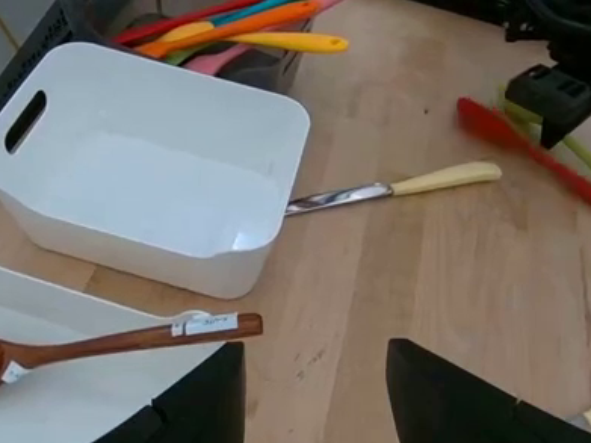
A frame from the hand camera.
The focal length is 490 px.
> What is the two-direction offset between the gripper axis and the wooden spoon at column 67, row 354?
left by 12.3 centimetres, down by 8.2 centimetres
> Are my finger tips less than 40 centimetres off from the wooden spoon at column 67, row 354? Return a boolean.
true
